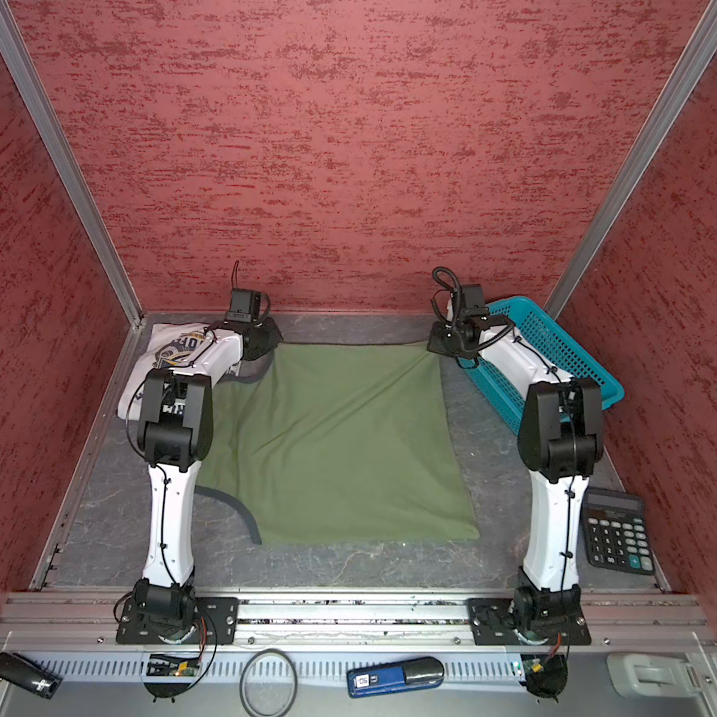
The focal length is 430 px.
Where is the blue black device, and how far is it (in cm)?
(405, 674), 66.4 cm
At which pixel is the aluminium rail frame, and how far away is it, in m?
(28, 622), 0.769 m
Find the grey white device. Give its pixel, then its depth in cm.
(629, 674), 67.4 cm
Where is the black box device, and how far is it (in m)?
(24, 673), 0.678 m
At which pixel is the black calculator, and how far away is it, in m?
(615, 527), 0.850 m
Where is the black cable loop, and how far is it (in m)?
(262, 652), 0.715 m
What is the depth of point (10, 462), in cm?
77.4
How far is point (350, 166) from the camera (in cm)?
92.9
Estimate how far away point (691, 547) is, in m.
0.793
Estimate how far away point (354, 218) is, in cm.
103.2
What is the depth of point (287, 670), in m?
0.709
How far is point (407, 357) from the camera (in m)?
1.052
